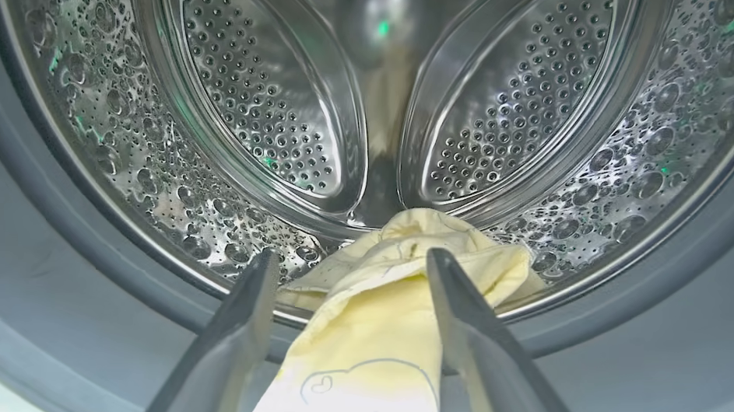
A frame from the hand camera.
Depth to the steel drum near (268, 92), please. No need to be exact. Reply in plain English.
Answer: The steel drum near (268, 92) sits about 44 cm away.
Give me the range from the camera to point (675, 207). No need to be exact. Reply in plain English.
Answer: Around 28 cm.
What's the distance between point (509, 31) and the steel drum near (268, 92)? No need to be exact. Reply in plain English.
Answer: They're about 26 cm apart.
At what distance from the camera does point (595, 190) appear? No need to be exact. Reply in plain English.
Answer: Close to 35 cm.
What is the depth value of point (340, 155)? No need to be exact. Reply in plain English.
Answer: I'd say 46 cm.
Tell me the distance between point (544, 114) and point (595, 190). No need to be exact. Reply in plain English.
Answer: My estimate is 11 cm.
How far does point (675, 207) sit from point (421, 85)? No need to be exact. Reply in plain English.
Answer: Around 25 cm.
